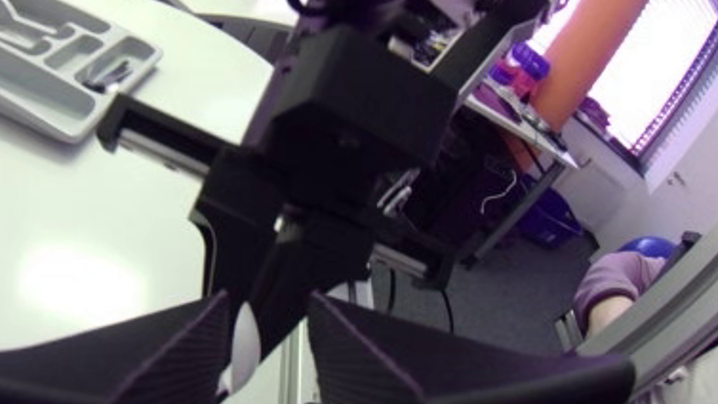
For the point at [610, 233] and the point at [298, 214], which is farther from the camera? the point at [610, 233]
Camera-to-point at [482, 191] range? around 1.762 m
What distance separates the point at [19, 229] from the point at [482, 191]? around 1.675 m
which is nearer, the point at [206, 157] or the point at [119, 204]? the point at [206, 157]
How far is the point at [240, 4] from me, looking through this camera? around 1.039 m
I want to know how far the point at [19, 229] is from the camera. around 0.311 m
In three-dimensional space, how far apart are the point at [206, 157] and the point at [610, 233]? around 3.940 m
